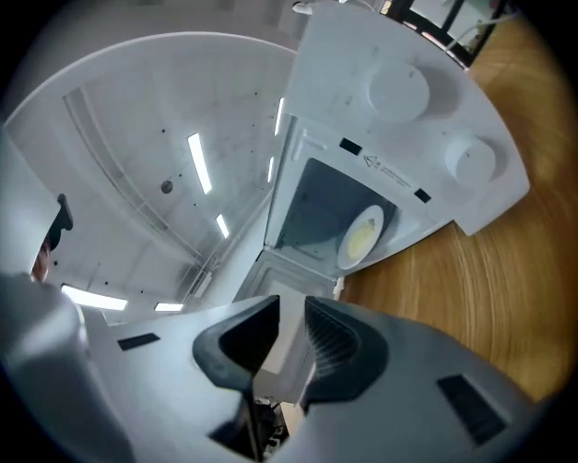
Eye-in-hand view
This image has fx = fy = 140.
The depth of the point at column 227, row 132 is 9.8 feet.
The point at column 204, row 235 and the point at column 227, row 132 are 10.3 feet apart.
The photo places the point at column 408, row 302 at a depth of 0.5 feet.
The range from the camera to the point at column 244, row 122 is 10.9 feet.
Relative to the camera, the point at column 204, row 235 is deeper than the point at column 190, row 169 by 5.1 feet.
